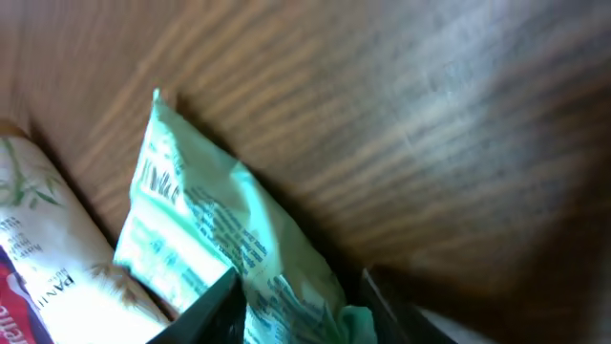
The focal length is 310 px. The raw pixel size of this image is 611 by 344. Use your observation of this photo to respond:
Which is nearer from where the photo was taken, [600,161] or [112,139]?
[600,161]

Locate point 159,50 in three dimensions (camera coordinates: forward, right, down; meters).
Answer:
(0.135, -0.063, -0.053)

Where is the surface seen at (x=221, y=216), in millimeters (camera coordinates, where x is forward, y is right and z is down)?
(100, -26, 15)

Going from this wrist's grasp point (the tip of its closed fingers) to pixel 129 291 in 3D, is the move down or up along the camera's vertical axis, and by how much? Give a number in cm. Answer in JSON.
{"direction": "down", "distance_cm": 3.6}

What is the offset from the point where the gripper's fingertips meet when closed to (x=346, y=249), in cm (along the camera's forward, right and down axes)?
(1.0, 1.5, -0.8)

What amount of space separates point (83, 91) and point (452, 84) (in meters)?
0.197

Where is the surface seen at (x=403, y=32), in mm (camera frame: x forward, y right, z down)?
(81, 26, -36)

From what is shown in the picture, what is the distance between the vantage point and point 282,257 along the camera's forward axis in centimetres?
9.2

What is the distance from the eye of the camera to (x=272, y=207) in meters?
0.103

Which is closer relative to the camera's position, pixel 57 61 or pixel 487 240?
pixel 487 240

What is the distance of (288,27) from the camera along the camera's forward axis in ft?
0.323

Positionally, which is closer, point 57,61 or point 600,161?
point 600,161

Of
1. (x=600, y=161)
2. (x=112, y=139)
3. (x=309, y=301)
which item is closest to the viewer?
(x=600, y=161)

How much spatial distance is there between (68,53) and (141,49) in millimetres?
76

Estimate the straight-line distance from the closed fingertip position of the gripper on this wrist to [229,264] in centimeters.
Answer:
2.4

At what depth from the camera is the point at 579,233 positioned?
2.75 inches

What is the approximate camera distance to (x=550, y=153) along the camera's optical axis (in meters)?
0.070

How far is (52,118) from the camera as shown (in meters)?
0.213

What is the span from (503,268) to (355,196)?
4.3cm

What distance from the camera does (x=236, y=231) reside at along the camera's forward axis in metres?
0.098

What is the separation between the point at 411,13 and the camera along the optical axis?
0.079 metres

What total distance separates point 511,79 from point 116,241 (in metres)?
0.219

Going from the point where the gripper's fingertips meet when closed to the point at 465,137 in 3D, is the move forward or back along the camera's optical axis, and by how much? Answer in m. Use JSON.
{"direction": "back", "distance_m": 0.017}

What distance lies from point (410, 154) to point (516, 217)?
0.098 feet

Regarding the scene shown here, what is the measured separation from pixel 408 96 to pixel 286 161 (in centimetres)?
4.6

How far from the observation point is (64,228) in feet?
0.616

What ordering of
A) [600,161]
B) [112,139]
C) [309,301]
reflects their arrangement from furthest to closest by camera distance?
[112,139] > [309,301] > [600,161]
